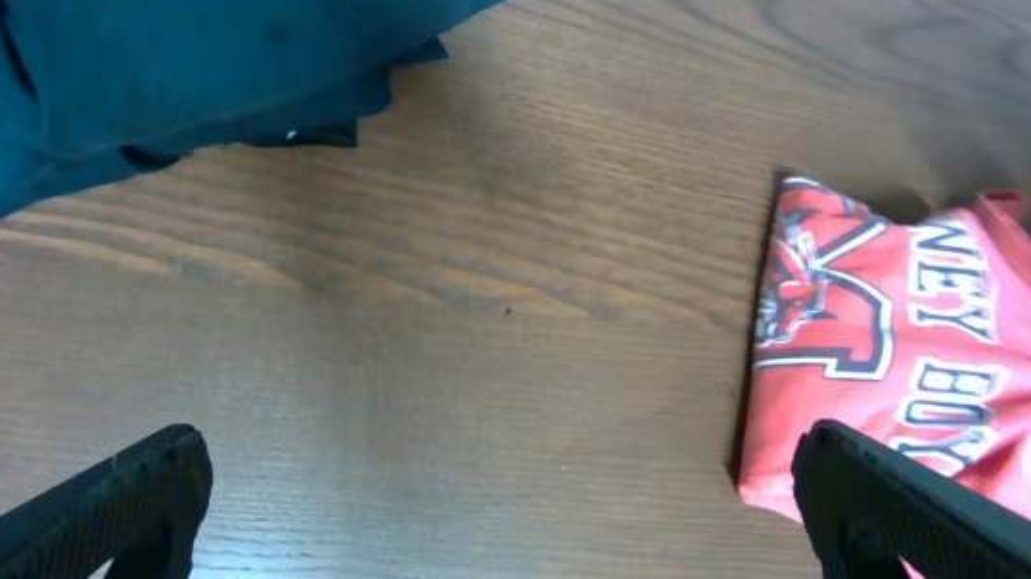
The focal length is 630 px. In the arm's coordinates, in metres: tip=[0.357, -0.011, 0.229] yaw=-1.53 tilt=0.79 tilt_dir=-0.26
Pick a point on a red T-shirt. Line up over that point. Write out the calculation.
Red T-shirt: at (932, 342)
Going straight down, the gripper lands at: (364, 428)
Gap right in the image ≈ 0.308 m
Gap up in the image ≈ 0.047 m
Image right, in the arm's axes = (cos(yaw), sin(yaw)) = (cos(-1.53), sin(-1.53)) = (0.041, -0.999)
Image up, in the arm's axes = (-sin(yaw), cos(yaw)) = (0.999, 0.041)
Move = gap right × image right + gap up × image up = 0.308 × (0.041, -0.999) + 0.047 × (0.999, 0.041) = (0.060, -0.306) m
Goal = tip + move = (0.357, -0.011) + (0.060, -0.306) = (0.417, -0.317) m
Length of the move = √(0.060² + (-0.306)²) = 0.312 m
Already lined up (within 0.02 m)? 0.312 ≥ 0.02, so no
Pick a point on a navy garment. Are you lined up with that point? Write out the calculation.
Navy garment: at (131, 25)
Going straight down, the gripper lands at: (364, 428)
Gap right in the image ≈ -0.101 m
Gap up in the image ≈ 0.138 m
Image right, in the arm's axes = (cos(yaw), sin(yaw)) = (cos(-1.53), sin(-1.53)) = (0.041, -0.999)
Image up, in the arm's axes = (-sin(yaw), cos(yaw)) = (0.999, 0.041)
Move = gap right × image right + gap up × image up = -0.101 × (0.041, -0.999) + 0.138 × (0.999, 0.041) = (0.134, 0.107) m
Goal = tip + move = (0.357, -0.011) + (0.134, 0.107) = (0.491, 0.096) m
Length of the move = √(0.134² + 0.107²) = 0.171 m
Lined up (within 0.02 m)? 0.171 ≥ 0.02, so no
